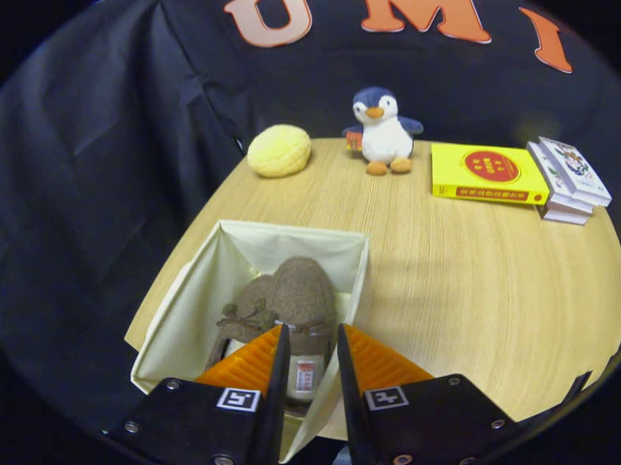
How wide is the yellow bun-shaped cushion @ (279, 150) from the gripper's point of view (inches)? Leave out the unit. 6.4
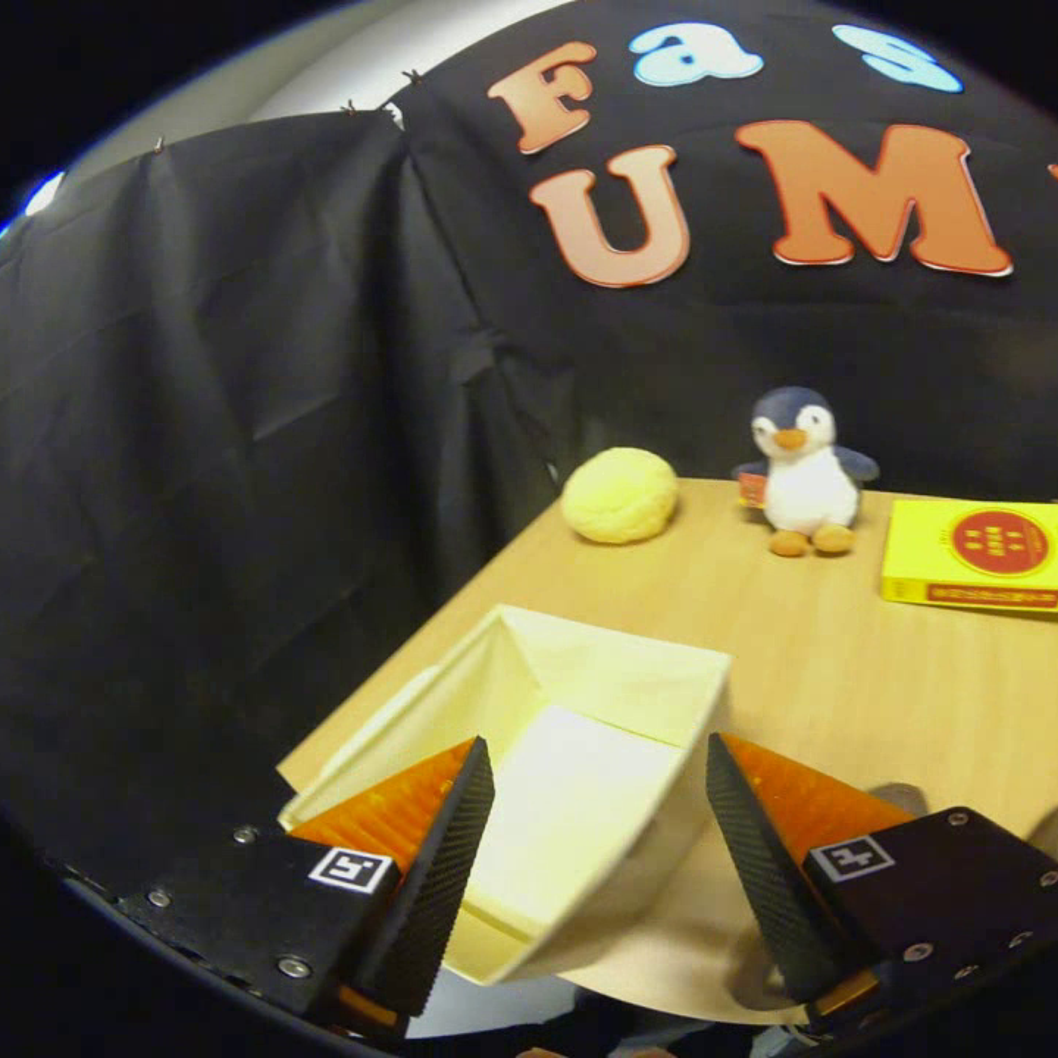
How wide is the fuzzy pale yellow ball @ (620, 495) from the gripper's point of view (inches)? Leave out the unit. 6.7
